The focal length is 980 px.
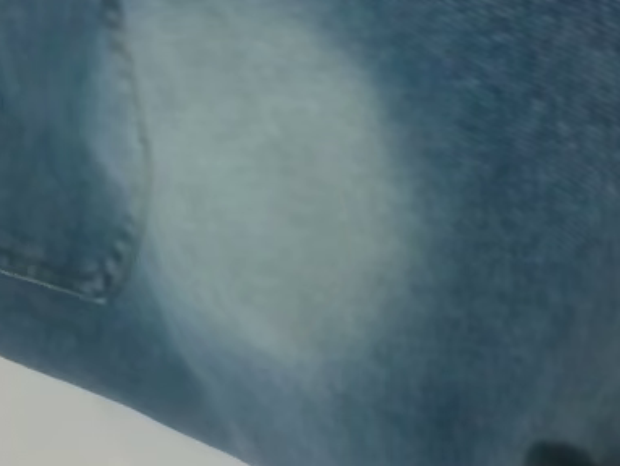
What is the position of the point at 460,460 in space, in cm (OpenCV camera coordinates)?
(3.4, 5.2, 23.0)

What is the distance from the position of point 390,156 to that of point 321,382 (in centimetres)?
6.4

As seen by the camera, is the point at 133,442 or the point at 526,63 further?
the point at 133,442

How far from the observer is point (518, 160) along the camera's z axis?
0.682ft

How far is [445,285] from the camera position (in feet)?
0.740

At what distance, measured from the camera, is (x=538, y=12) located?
7.81 inches

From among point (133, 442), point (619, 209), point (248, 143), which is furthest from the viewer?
point (133, 442)

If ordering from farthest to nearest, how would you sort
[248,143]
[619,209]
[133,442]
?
[133,442]
[248,143]
[619,209]

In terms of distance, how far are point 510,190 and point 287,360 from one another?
0.272ft

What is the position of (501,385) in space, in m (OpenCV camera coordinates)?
(0.041, 0.033, 0.219)

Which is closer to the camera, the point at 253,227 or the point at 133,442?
the point at 253,227

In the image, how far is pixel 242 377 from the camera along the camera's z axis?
277 mm

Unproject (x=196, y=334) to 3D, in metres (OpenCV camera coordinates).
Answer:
(-0.033, 0.030, 0.288)

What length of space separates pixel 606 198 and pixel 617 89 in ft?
0.069

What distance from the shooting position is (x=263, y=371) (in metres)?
0.270

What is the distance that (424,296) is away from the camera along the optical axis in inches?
9.07

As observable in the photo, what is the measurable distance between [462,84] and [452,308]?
0.164 ft

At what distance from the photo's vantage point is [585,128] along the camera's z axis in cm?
19.8

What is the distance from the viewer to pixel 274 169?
0.256 metres

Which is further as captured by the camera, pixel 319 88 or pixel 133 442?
pixel 133 442

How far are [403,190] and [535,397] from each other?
5.4 cm

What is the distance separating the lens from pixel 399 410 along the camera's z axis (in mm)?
240
